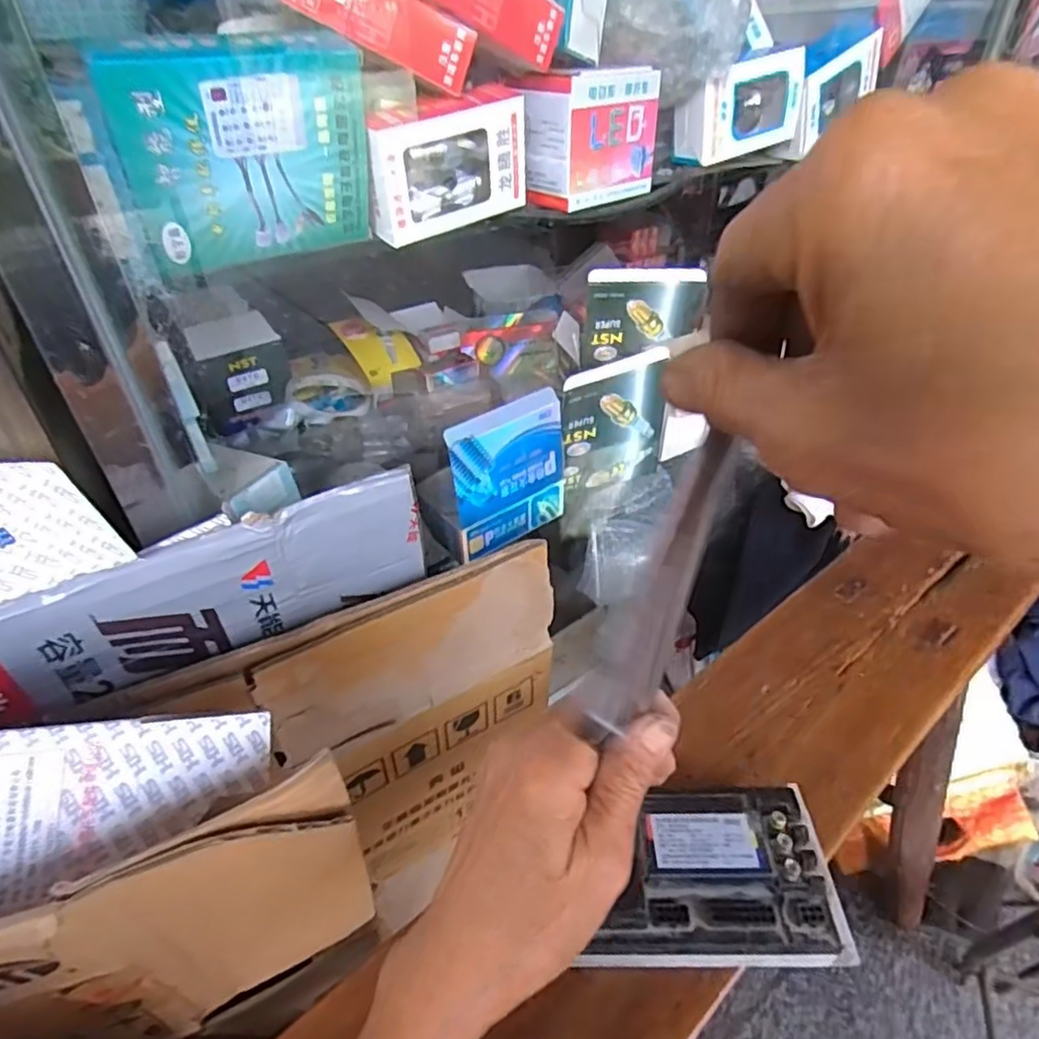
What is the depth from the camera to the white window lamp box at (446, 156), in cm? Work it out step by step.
Opposite edges: (420, 98), (420, 242)
Actual span across the view ~ 9.6 cm
Span in the image = 242 - 98 = 144 px
Focal length ~ 640 px
Distance from the camera = focal length * actual span / span in the image = 640 * 9.6 / 144 = 42.7 cm
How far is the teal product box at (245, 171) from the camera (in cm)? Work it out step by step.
Opposite edges: (109, 144), (367, 144)
Actual span across the view ~ 14.8 cm
Span in the image = 367 - 109 = 258 px
Distance from the camera = focal length * actual span / span in the image = 640 * 14.8 / 258 = 36.7 cm
